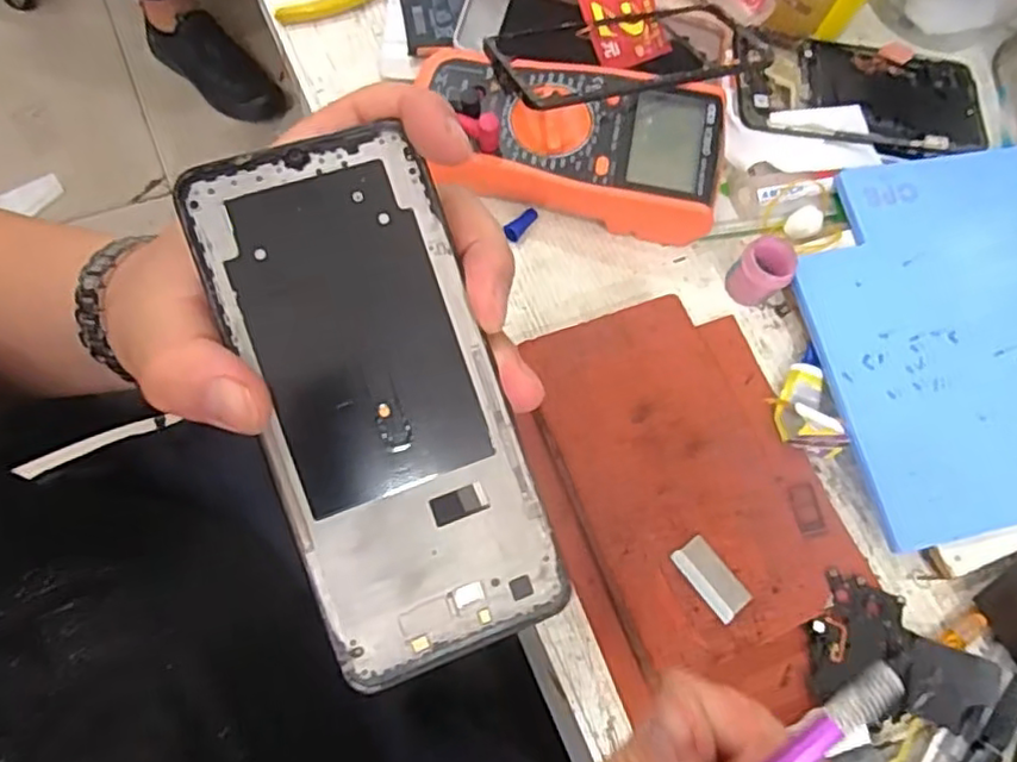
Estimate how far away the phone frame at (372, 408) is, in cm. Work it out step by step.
Edges: (284, 144), (468, 654)
Physical size ≈ 16.4 cm
Apparent size = √((468 − 284)² + (654 − 144)²) = 542 px
Focal length ≈ 750 px
Distance = focal length × physical size / apparent size = 750 × 16.4 / 542 = 22.7 cm
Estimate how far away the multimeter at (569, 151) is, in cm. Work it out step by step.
Edges: (414, 80), (723, 130)
Physical size ≈ 17.9 cm
Apparent size = √((723 − 414)² + (130 − 80)²) = 313 px
Distance = focal length × physical size / apparent size = 750 × 17.9 / 313 = 42.9 cm
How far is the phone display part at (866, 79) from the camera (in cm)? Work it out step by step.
Edges: (735, 77), (984, 119)
Physical size ≈ 16.1 cm
Apparent size = √((984 − 735)² + (119 − 77)²) = 253 px
Distance = focal length × physical size / apparent size = 750 × 16.1 / 253 = 47.7 cm
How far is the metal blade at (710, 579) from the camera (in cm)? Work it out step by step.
Edges: (683, 545), (739, 612)
Physical size ≈ 4.2 cm
Apparent size = √((739 − 683)² + (612 − 545)²) = 87 px
Distance = focal length × physical size / apparent size = 750 × 4.2 / 87 = 36.2 cm
